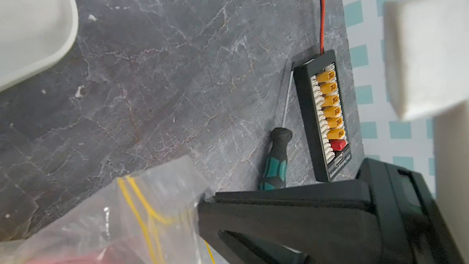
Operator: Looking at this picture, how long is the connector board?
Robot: ~5.5 inches
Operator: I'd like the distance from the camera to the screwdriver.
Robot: ~10.9 inches
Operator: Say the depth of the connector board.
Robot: ~12.3 inches
